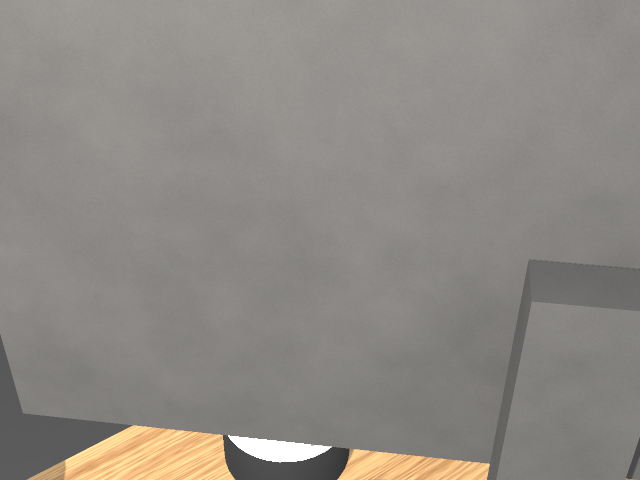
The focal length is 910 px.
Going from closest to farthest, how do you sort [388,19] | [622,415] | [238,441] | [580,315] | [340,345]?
[388,19], [580,315], [622,415], [340,345], [238,441]

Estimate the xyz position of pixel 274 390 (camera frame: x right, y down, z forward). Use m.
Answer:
(-0.022, 0.072, 0.435)

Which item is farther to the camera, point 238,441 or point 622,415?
point 238,441

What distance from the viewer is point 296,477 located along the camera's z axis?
0.594 meters

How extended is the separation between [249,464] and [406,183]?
305 millimetres

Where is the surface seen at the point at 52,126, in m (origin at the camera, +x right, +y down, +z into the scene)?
(-0.105, -0.045, 0.358)

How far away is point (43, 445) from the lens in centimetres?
140.5

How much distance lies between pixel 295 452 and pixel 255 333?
190mm

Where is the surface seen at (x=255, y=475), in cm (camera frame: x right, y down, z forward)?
(-4.2, 15.5, 59.9)

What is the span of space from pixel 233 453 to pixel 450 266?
0.286 metres

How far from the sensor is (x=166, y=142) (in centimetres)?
35.6

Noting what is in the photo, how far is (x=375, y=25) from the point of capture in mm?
315

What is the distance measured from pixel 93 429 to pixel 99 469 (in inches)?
33.09

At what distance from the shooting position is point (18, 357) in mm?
444

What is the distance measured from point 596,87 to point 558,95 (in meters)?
0.013

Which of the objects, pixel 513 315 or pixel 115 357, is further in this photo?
pixel 115 357

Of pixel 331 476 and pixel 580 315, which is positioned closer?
pixel 580 315

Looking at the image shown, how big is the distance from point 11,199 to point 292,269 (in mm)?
122

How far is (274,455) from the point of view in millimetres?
580

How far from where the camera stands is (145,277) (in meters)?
0.401

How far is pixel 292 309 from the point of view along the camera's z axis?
0.401 meters

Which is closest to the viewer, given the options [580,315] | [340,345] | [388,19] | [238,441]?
[388,19]

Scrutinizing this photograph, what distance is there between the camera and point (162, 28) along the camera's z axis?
0.326 m
